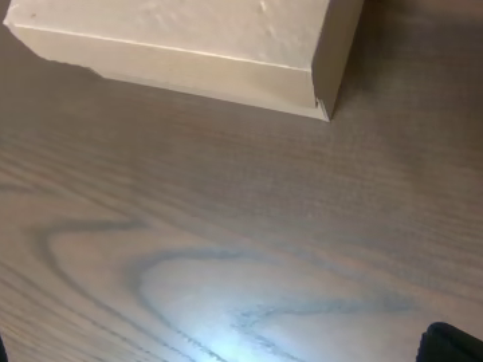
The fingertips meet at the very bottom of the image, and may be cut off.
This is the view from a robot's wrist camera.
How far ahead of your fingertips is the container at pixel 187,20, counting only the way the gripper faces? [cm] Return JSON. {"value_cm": 17.1}
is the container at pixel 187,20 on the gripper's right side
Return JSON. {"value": false}
